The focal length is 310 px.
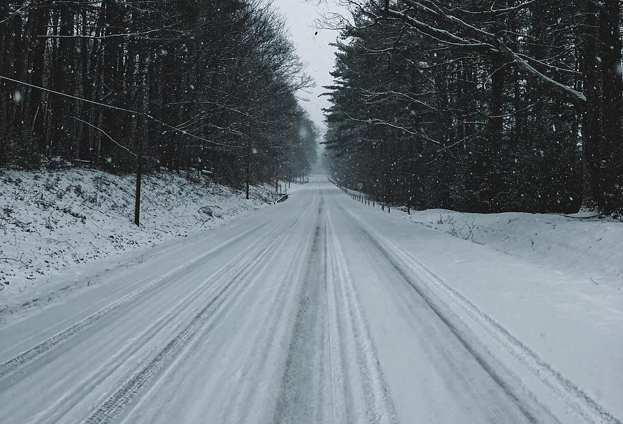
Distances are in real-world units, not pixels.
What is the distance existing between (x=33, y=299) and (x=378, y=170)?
35.7 metres

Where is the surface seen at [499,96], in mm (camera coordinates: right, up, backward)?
(9170, 5648, -15148)

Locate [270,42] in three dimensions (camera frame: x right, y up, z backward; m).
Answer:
(-3.07, 12.72, -23.27)

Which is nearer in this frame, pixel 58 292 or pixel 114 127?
pixel 58 292

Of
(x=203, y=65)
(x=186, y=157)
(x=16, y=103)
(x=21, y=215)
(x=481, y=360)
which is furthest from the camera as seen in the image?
(x=186, y=157)

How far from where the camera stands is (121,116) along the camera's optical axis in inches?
611

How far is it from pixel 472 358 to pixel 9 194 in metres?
11.4

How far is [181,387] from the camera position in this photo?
2879mm

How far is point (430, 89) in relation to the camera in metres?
21.8

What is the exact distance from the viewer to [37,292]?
5797 mm

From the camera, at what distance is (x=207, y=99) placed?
21766 millimetres

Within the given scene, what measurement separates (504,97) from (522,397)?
91.9 ft

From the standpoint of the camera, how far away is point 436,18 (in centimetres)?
954

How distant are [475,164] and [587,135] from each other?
6918mm

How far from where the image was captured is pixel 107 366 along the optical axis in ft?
10.7

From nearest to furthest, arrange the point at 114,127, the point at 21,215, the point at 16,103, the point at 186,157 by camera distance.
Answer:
the point at 21,215 < the point at 16,103 < the point at 114,127 < the point at 186,157

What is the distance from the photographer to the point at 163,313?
4.64m

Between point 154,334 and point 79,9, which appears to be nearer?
point 154,334

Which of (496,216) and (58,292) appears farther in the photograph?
(496,216)

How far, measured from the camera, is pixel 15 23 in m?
10.4

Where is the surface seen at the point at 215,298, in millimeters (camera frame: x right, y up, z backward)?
(-1635, -1468, -5270)

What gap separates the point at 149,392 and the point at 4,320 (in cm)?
349

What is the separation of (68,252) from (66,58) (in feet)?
31.4
